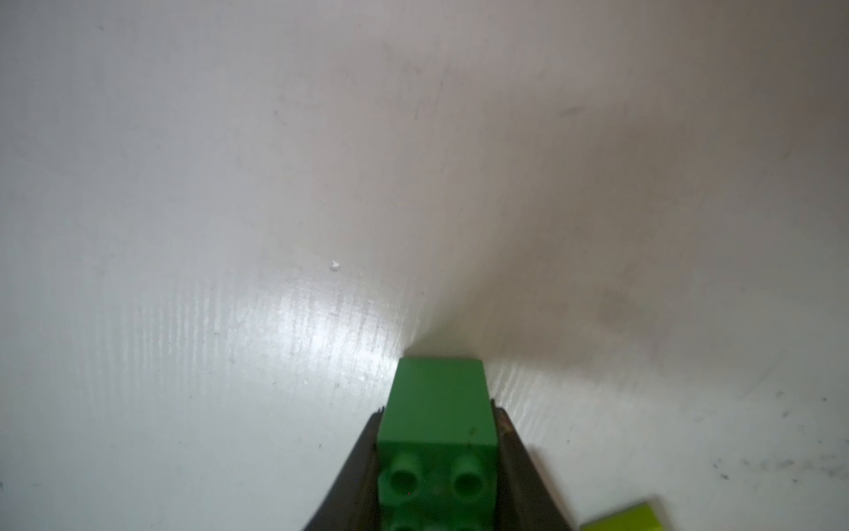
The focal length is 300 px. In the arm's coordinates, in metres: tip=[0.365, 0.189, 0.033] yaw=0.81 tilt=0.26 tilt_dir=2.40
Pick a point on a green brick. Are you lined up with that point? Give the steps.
Green brick: at (437, 439)
Where the gripper would land: (430, 431)
Offset right in the image ≈ 0.002 m
Offset up in the image ≈ 0.011 m, ignoring height (the point only appears below the landing spot because of the viewpoint)
Image right, in the arm's axes = (cos(yaw), sin(yaw)) = (cos(0.81), sin(0.81)) = (0.689, 0.724)
Image up, in the arm's axes = (-sin(yaw), cos(yaw)) = (-0.724, 0.689)
Move = offset right * image right + offset up * image up = 0.002 * (0.689, 0.724) + 0.011 * (-0.724, 0.689) = (-0.007, 0.009) m
New position = tip + move = (0.365, 0.189) + (-0.007, 0.009) = (0.358, 0.198) m
Length of the move = sqrt((-0.007)^2 + 0.009^2) = 0.011 m
Lined up (within 0.02 m)? 0.011 < 0.02, so yes
